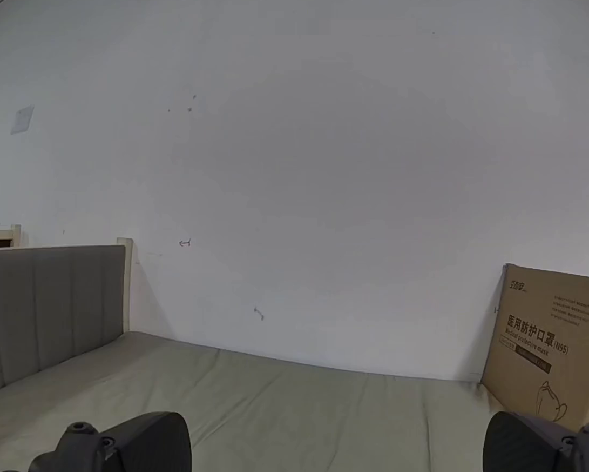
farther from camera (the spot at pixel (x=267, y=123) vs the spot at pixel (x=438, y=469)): The spot at pixel (x=267, y=123)
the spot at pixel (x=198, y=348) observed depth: 109.8 cm
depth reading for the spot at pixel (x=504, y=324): 93.1 cm
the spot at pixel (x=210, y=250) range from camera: 116.8 cm
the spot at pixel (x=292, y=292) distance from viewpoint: 112.1 cm
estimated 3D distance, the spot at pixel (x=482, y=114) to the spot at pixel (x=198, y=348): 146.8 cm
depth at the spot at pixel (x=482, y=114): 104.6 cm
